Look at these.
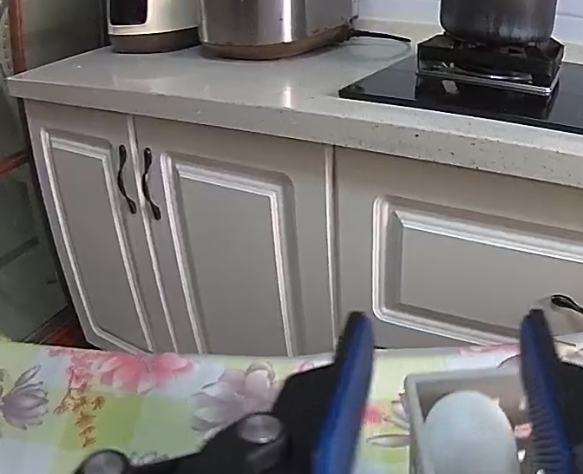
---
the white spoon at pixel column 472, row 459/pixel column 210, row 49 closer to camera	white spoon at pixel column 472, row 459
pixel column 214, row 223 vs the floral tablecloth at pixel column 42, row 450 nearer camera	floral tablecloth at pixel column 42, row 450
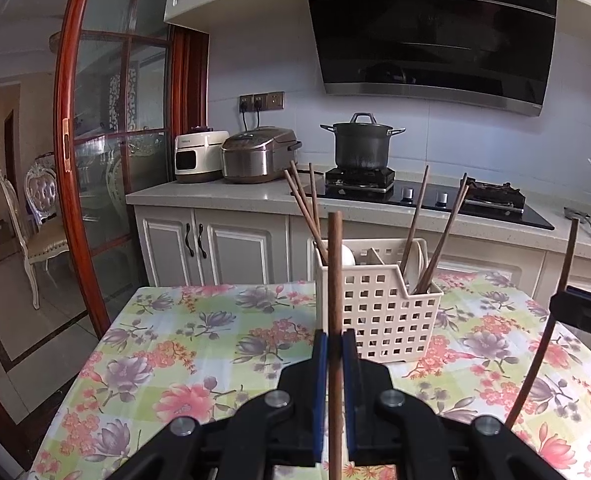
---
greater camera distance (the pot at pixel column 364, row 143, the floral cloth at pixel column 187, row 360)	pot
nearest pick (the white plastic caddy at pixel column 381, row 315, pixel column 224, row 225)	white plastic caddy at pixel column 381, row 315
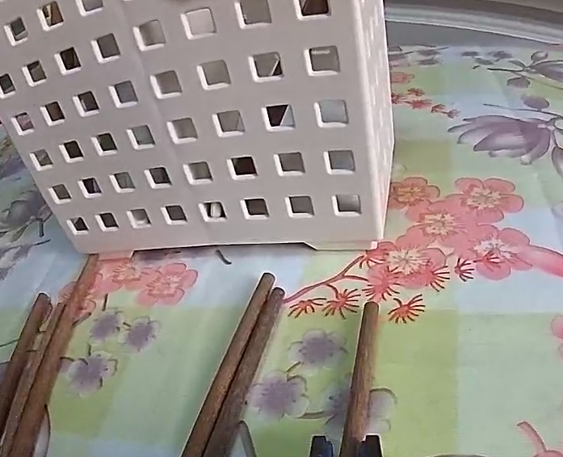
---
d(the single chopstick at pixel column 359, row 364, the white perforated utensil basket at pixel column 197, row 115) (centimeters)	9.5
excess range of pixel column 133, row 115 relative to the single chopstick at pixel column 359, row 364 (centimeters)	2.2
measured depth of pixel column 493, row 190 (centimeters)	20.3
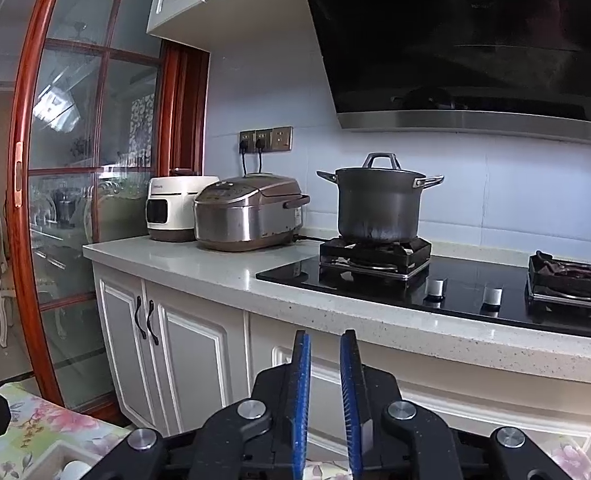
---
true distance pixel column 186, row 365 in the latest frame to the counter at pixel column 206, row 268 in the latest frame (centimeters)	26.2
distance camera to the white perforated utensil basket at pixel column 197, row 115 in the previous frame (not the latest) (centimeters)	16.1
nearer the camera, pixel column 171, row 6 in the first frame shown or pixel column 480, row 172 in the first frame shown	pixel column 480, row 172 in the first frame shown
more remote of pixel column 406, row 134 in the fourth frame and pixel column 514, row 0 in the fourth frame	pixel column 406, row 134 in the fourth frame
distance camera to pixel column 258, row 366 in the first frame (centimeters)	40.1
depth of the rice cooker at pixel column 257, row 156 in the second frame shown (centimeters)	112.9
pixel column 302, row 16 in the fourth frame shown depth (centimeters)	107.5
